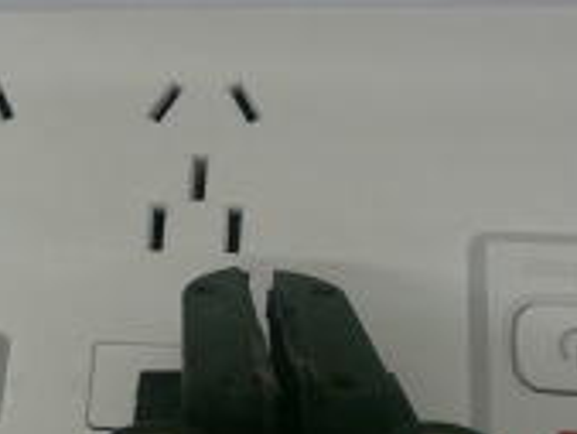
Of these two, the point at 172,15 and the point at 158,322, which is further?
the point at 172,15

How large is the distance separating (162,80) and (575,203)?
0.07m

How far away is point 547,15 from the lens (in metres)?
0.14

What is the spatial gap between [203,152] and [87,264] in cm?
2.7

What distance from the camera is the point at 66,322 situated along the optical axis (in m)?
0.12

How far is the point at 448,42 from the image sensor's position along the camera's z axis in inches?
5.29

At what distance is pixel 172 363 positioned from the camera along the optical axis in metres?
0.11

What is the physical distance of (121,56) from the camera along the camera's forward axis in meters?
0.14

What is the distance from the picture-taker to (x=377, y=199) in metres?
0.12

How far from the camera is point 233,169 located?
126 mm

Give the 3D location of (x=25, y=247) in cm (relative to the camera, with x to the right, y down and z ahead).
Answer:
(-4.5, 0.5, 12.1)

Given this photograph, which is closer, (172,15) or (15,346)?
(15,346)

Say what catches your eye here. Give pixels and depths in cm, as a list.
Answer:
- white power strip [104, 203]: 12.4 cm
- power button [575, 346]: 11.3 cm

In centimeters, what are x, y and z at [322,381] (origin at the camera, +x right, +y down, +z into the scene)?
(0.3, 1.7, 7.5)

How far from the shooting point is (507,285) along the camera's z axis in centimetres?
11.8
